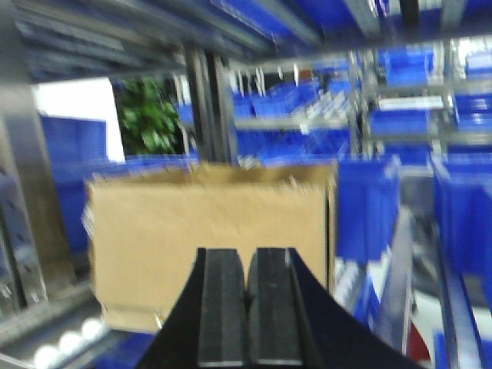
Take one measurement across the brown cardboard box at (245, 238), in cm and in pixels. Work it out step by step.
Real size ≈ 32.3 cm
Edges: (92, 259), (335, 227)
Apparent size = √((335 − 92)² + (259 − 227)²) = 245 px
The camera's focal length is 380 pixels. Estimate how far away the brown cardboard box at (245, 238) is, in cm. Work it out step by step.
Depth = focal length × real size ÷ apparent size = 380 × 32.3 ÷ 245 = 50.1 cm
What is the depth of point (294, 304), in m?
0.09
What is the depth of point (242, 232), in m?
0.45
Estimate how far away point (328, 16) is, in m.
0.85
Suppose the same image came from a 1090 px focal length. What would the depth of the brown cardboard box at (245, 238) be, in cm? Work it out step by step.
Depth = focal length × real size ÷ apparent size = 1090 × 32.3 ÷ 245 = 143.7 cm
